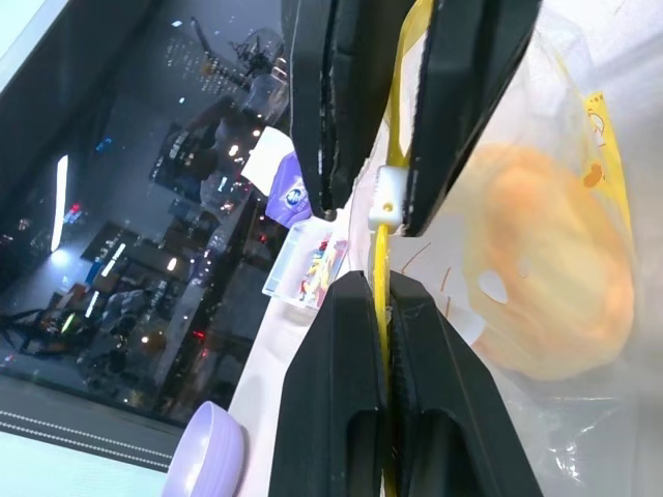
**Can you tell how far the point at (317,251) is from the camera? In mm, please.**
About 497 mm.

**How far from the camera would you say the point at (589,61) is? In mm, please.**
About 250 mm.

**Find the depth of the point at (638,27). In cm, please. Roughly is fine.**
About 23 cm.

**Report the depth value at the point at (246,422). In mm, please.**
About 462 mm.

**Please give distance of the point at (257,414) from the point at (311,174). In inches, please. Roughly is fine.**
About 17 in.

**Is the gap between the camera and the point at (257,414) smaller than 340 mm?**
No.

